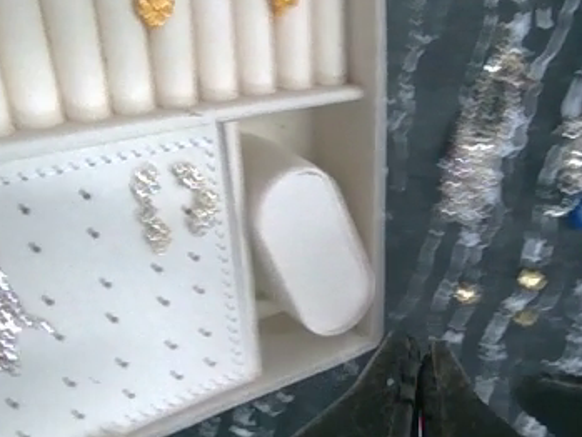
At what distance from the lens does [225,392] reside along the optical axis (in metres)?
0.26

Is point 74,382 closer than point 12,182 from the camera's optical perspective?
No

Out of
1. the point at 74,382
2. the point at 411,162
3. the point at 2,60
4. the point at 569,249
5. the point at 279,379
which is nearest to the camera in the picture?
the point at 2,60

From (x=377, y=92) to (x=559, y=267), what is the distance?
29.4 cm

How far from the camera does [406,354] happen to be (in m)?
0.12

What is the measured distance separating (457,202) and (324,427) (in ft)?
1.07

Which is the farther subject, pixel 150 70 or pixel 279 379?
pixel 279 379

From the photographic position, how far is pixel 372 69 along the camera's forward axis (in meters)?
0.24

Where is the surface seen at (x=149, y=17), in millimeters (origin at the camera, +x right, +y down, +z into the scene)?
(-37, -55, 213)

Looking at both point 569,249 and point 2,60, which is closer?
point 2,60

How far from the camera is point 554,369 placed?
0.53 m

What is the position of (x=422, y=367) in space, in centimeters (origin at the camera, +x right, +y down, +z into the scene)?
(2.2, 2.5, 11.8)

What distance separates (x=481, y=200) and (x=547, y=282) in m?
0.11

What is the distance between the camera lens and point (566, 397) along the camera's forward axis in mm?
219

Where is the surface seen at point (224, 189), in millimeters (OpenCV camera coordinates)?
(-20, -9, 241)

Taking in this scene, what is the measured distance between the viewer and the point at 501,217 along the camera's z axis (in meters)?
0.43

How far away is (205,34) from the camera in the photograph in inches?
8.93

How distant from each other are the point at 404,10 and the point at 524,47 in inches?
3.51

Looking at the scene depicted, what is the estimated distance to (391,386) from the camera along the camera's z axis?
108mm

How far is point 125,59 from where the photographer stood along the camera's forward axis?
21.8 centimetres

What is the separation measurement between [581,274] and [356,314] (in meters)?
0.29

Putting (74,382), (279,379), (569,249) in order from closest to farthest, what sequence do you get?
(74,382) < (279,379) < (569,249)

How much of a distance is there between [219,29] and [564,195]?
30.8cm
